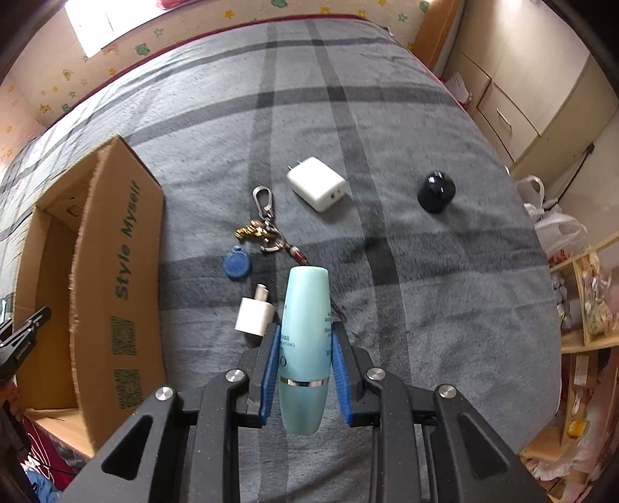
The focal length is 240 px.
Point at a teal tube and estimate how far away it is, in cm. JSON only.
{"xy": [306, 320], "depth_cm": 10.7}
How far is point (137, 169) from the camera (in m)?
0.20
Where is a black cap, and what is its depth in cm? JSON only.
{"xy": [437, 189], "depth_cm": 21.2}
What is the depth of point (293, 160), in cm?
26.9
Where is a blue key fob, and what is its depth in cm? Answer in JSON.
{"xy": [237, 264], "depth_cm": 22.9}
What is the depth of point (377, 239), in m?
0.23
